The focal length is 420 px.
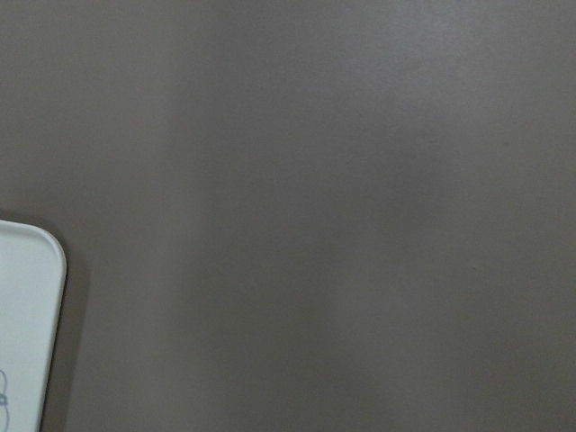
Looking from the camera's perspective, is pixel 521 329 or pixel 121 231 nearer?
pixel 521 329

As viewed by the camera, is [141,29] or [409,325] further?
[141,29]

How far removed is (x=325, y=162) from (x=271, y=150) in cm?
4.3

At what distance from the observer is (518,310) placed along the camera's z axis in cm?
30.2

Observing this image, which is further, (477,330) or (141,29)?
(141,29)

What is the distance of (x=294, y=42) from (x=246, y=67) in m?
0.04

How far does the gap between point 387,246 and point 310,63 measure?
0.15 metres

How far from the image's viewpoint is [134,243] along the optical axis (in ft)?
1.09

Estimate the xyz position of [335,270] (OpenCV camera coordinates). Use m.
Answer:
(0.035, 0.042, 0.316)

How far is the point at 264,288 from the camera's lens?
32.1 centimetres

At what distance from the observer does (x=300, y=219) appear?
0.32m

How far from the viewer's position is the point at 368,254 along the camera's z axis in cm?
31.4

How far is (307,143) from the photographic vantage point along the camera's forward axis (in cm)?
32.2

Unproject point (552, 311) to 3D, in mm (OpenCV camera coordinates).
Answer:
(190, 70, 299)

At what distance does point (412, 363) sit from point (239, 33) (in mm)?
286

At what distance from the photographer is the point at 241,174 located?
0.33 meters

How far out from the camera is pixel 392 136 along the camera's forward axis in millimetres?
316

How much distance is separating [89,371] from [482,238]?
322mm

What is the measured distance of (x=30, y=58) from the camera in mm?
349

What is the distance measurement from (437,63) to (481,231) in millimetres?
130

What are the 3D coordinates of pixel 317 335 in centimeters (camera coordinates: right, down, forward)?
(2.1, 9.2, 31.6)
